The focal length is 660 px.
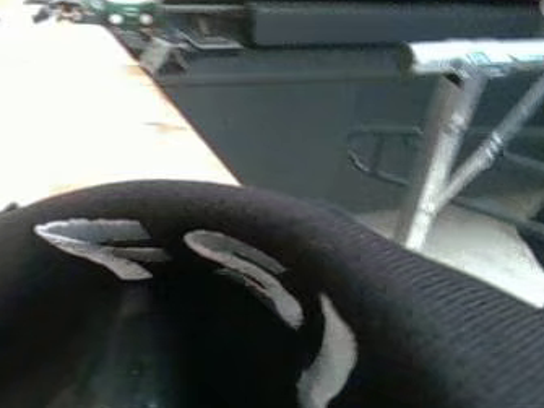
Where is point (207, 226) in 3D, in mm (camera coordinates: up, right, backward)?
(-2, -7, -70)

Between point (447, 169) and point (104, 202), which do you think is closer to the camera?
point (104, 202)

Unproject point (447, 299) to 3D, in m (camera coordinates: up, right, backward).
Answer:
(-0.009, 0.017, -0.066)

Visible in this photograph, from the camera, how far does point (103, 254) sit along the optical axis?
0.076 meters

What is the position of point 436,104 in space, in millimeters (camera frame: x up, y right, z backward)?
(81, 133, -560)

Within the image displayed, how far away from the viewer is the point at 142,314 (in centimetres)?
7.3

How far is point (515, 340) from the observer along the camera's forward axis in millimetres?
67

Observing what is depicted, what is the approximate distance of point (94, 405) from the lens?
6.2 cm

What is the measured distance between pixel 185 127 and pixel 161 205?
19.16 inches

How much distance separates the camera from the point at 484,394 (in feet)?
0.206

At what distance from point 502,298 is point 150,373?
3.6 cm

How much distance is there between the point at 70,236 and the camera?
0.075 meters

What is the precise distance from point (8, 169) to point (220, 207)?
0.421m

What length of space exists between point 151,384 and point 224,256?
0.015 meters

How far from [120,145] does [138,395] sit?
459 millimetres

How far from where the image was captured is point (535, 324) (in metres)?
0.068

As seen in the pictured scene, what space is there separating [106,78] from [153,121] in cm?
12.3

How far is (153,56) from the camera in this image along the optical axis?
118.7 cm

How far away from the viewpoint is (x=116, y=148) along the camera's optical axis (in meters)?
0.499
